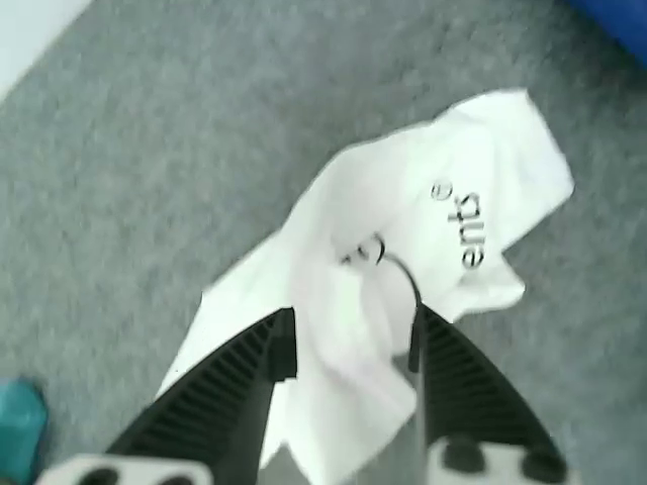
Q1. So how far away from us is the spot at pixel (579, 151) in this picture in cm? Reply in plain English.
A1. The range from the camera to the spot at pixel (579, 151) is 27.9 centimetres.

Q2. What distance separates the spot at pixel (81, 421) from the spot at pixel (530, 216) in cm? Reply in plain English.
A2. The actual distance between the spot at pixel (81, 421) and the spot at pixel (530, 216) is close to 31.4 centimetres.

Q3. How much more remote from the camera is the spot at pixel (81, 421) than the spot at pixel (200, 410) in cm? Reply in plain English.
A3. Compared with the spot at pixel (200, 410), the spot at pixel (81, 421) is farther from the lens by 21.2 centimetres.

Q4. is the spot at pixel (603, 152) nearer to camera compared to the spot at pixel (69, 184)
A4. yep

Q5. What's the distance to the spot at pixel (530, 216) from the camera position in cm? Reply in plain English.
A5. In camera coordinates, the spot at pixel (530, 216) has a depth of 27.1 centimetres.

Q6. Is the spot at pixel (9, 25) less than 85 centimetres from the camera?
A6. yep

